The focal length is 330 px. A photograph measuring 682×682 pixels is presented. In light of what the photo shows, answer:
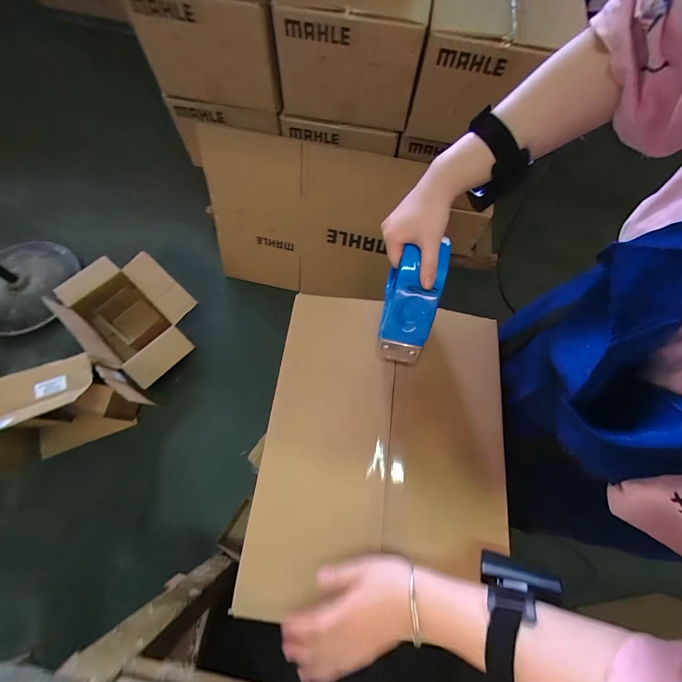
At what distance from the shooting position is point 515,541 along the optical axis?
41.9 cm

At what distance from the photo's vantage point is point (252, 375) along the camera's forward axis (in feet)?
3.75

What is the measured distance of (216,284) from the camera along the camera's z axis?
1.18 m

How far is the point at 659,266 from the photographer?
0.19 meters

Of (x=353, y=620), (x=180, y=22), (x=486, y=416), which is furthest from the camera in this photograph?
(x=180, y=22)

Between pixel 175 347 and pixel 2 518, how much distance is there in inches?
25.23

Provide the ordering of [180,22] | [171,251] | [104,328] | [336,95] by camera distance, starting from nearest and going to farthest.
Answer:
[180,22] → [336,95] → [104,328] → [171,251]

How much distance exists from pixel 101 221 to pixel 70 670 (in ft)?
4.37

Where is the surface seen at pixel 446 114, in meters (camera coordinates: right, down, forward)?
(0.249, -0.535, 0.772)

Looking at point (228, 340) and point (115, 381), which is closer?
point (115, 381)

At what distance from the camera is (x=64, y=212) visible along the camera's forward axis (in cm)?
121.4

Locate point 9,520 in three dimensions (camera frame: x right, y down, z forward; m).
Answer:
(-0.922, 0.500, 0.912)

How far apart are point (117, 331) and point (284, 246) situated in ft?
2.06

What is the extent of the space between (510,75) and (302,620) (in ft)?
3.18

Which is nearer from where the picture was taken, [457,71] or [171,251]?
[457,71]

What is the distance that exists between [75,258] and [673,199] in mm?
1571

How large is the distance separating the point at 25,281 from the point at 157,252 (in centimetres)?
42.1

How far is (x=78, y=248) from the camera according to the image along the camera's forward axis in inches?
51.72

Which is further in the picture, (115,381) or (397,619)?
(115,381)

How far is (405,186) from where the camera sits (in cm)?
92.9

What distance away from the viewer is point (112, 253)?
1331mm

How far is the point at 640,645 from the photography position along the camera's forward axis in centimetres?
22.0

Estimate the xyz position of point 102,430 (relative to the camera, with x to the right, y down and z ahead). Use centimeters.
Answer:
(-74.6, 27.9, 102.2)
